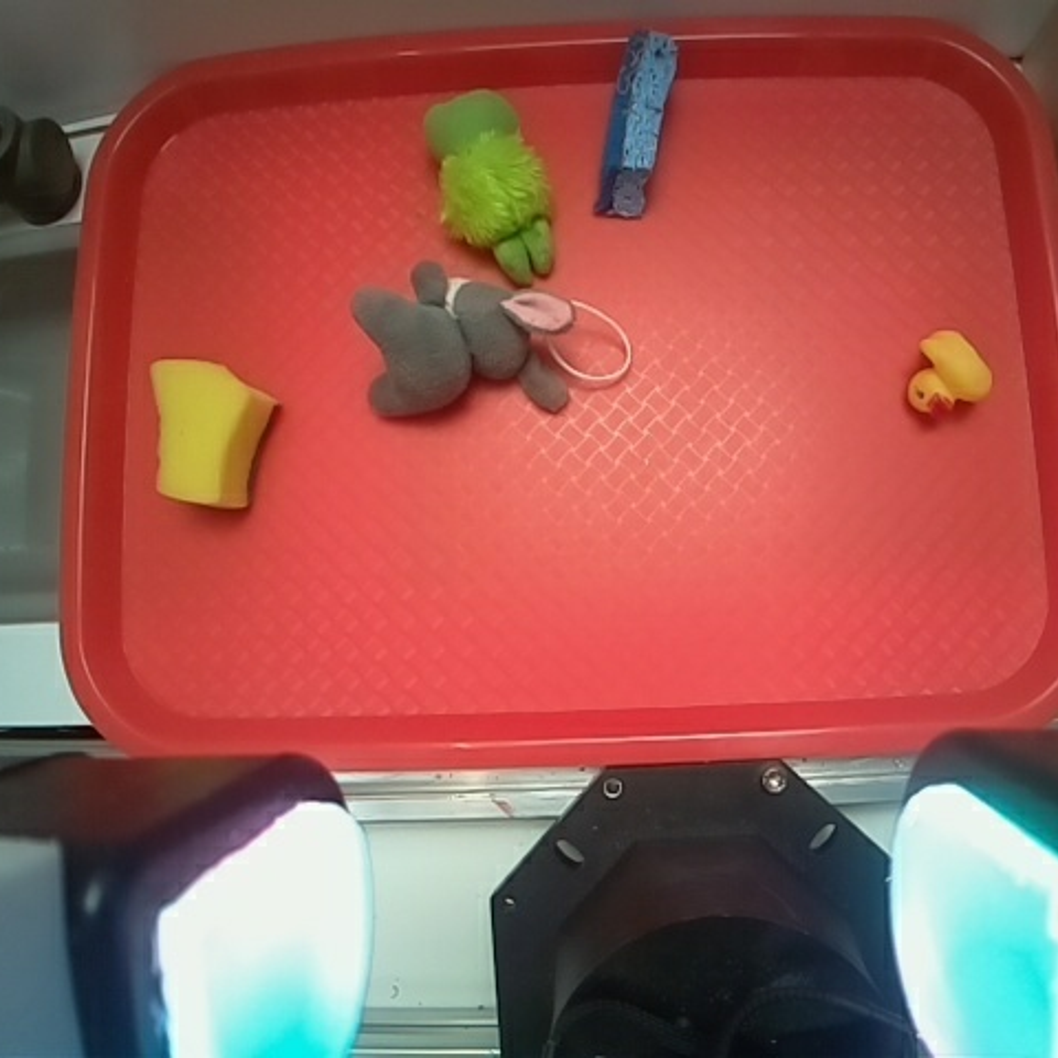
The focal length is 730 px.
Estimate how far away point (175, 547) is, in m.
0.31
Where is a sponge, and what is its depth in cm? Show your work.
Pixel: (210, 430)
Endpoints: (194, 502), (217, 365)
Size in pixels = sqrt((217 - 194)^2 + (502 - 365)^2) = 139 px
Actual size ≈ 5.6 cm
Distance from the camera = focal length * actual size / size in pixels = 730 * 5.6 / 139 = 29.4 cm
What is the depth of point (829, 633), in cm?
30.2
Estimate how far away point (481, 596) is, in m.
0.30
